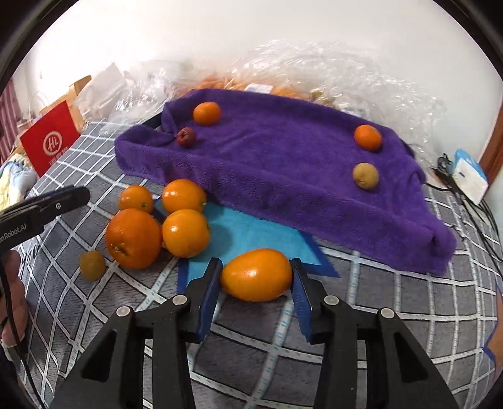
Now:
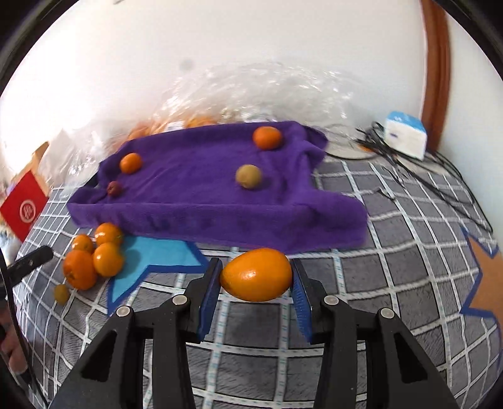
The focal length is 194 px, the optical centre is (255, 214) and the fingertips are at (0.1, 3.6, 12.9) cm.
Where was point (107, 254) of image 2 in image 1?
[188, 227]
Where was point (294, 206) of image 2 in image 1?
[425, 227]
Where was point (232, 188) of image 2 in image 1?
[344, 181]
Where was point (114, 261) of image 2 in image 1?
[198, 239]
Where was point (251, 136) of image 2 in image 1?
[351, 129]
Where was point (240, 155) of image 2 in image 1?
[340, 145]
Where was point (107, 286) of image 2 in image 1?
[175, 269]
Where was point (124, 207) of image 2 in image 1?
[220, 165]
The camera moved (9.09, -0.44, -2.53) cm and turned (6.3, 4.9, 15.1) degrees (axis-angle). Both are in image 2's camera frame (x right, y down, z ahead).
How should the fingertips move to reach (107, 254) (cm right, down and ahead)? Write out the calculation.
In image 1: (188, 227)
Lens distortion: too large to triangulate
Estimated depth ≈ 13.7 cm
Right of the camera ≈ -13.6 cm
Down from the camera ≈ 3.7 cm
From the fingertips = (right, down, depth) − fingertips = (-13.6, 3.7, 13.7) − (0.1, 3.6, 12.9) = (-13.7, 0.1, 0.8) cm
Between the fingers? no
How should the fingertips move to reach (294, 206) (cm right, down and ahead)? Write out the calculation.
In image 1: (425, 227)
Lens distortion: too large to triangulate
Estimated depth ≈ 14.0 cm
Right of the camera = (x − centre x) × depth / focal length = (294 − 255) × 14.0 / 194 = 2.8 cm
Down from the camera = (y − centre y) × depth / focal length = (206 − 214) × 14.0 / 194 = -0.6 cm
From the fingertips = (right, down, depth) − fingertips = (2.8, -0.6, 14.0) − (0.1, 3.6, 12.9) = (2.7, -4.2, 1.1) cm
Between the fingers? no
